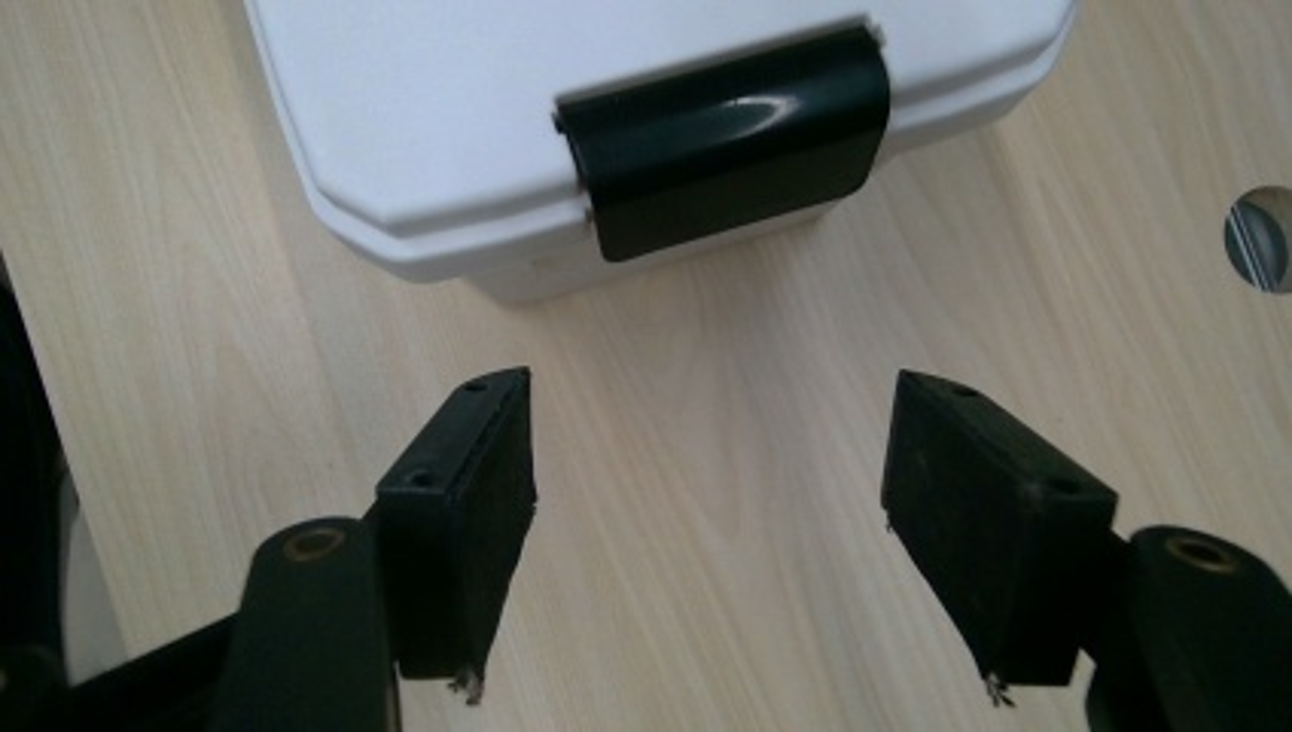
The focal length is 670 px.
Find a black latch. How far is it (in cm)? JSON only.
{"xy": [732, 144], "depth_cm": 13.6}
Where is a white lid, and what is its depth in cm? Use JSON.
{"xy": [418, 83], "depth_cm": 13.3}
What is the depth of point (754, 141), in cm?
13.7
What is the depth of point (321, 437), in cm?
26.5
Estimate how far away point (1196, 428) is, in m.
0.290
